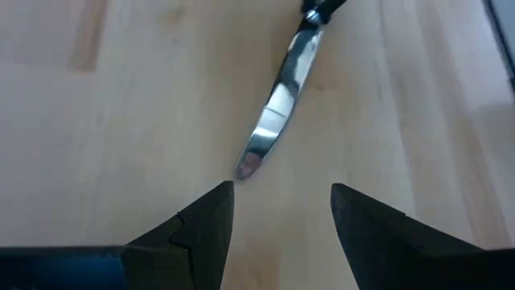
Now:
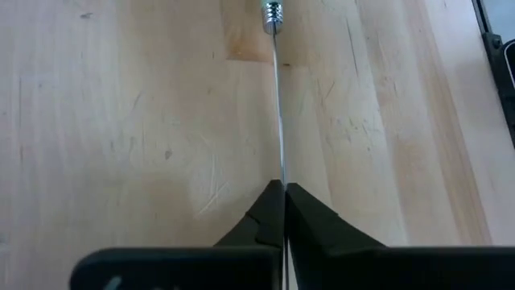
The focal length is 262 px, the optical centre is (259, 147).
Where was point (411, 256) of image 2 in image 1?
on the gripper
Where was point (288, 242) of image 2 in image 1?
on the gripper
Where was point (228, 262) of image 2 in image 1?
on the gripper
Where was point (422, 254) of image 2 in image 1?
on the gripper
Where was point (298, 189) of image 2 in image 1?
on the gripper
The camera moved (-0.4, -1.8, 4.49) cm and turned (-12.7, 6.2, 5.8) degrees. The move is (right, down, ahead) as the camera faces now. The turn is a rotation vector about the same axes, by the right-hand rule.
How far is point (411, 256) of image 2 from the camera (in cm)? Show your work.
In image 1: it moves with the camera, so can't triangulate
Estimated depth ≈ 3.5 cm
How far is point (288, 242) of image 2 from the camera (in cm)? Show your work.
In image 1: it moves with the camera, so can't triangulate
Estimated depth ≈ 9.1 cm
